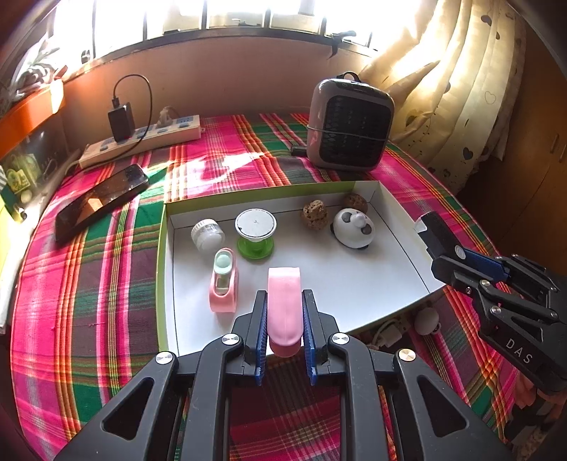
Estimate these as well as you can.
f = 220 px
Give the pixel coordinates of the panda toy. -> <352, 227>
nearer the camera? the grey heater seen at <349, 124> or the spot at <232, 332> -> the spot at <232, 332>
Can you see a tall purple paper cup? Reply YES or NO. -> NO
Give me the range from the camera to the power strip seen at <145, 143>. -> about 298 mm
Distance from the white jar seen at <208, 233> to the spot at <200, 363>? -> about 125 mm
